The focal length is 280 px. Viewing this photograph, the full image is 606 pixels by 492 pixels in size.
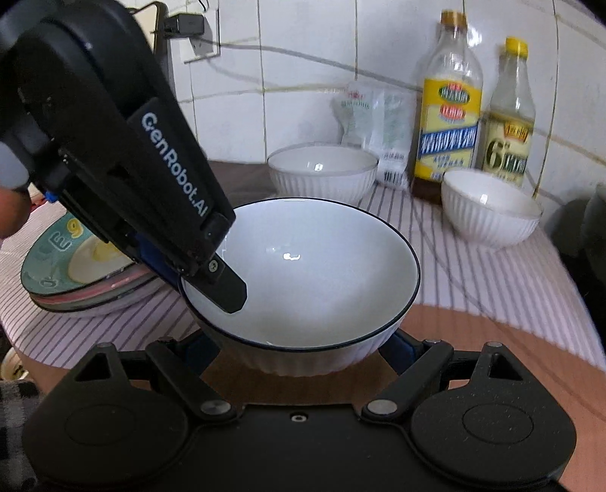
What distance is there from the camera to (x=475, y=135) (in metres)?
0.26

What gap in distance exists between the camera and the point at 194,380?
6.5 centimetres

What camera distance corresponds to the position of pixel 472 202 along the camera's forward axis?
0.21 m

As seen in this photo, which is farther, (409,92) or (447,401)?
(409,92)

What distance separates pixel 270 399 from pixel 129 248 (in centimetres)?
10.3

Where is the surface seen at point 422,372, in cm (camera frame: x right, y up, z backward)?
(3.5, -3.2, -7.0)

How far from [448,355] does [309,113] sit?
405mm

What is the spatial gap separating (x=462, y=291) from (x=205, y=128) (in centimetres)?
49.2

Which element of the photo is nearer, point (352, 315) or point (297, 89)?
point (352, 315)

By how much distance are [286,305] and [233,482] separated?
4.66 inches

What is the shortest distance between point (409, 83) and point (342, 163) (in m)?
0.16

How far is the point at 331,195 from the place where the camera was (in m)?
0.25

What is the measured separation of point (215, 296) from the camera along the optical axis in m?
0.11

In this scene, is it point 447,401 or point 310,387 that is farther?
point 310,387

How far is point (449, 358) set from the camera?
77 millimetres

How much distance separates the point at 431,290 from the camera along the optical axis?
201 millimetres

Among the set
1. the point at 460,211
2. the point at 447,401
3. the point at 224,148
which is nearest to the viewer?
the point at 447,401

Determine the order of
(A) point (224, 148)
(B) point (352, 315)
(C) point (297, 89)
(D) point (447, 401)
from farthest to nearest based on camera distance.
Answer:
(A) point (224, 148) → (C) point (297, 89) → (B) point (352, 315) → (D) point (447, 401)

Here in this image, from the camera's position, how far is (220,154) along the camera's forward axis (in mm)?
487

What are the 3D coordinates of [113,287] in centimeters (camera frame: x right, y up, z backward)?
(-11.6, -1.7, -14.8)

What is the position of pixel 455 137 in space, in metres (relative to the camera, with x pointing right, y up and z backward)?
(0.184, 0.145, -0.272)

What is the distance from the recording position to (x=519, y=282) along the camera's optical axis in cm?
20.4

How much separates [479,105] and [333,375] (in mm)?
327
